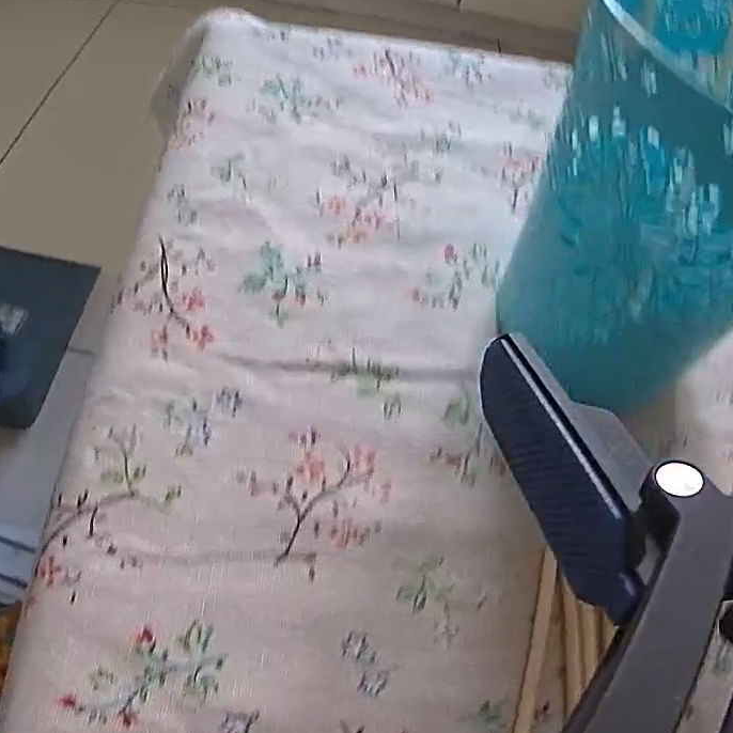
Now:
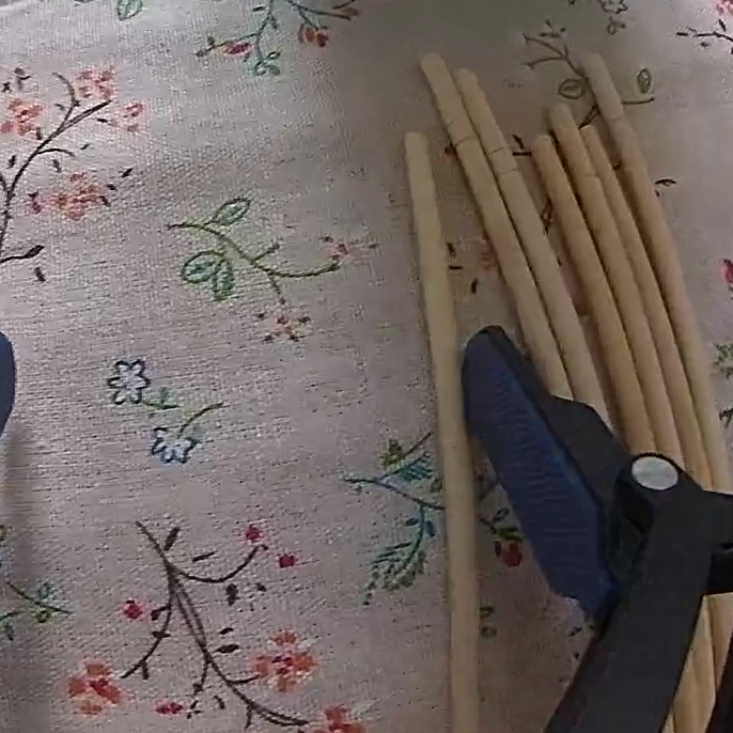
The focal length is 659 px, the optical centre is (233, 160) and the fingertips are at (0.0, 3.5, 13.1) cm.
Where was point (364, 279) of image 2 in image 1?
[494, 614]
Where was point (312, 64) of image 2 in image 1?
[494, 485]
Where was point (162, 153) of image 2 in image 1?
[399, 519]
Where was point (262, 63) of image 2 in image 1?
[466, 476]
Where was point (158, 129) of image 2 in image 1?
[398, 503]
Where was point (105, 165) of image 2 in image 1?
[365, 518]
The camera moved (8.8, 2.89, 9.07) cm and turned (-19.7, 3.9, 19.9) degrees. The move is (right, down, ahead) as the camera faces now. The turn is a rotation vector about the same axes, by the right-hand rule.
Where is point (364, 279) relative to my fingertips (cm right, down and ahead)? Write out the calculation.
In image 1: (494, 614)
Lens distortion: too large to triangulate
Estimated depth ≈ 13.0 cm
Right of the camera = (x − centre x) × depth / focal length = (364 − 233) × 13.0 / 659 = 2.6 cm
Down from the camera = (y − centre y) × depth / focal length = (279 − 160) × 13.0 / 659 = 2.3 cm
From the fingertips = (right, down, depth) − fingertips = (2.6, 2.3, 13.0) − (0.0, 3.5, 13.1) = (2.6, -1.2, -0.1) cm
Would the fingertips close on that exact spot? maybe
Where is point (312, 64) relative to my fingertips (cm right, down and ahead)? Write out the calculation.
In image 1: (494, 485)
Lens distortion: too large to triangulate
Estimated depth ≈ 15.6 cm
Right of the camera = (x − centre x) × depth / focal length = (312 − 233) × 15.6 / 659 = 1.9 cm
Down from the camera = (y − centre y) × depth / focal length = (64 − 160) × 15.6 / 659 = -2.3 cm
From the fingertips = (right, down, depth) − fingertips = (1.9, -2.3, 15.6) − (0.0, 3.5, 13.1) = (1.9, -5.8, 2.5) cm
Would the fingertips close on that exact spot? no
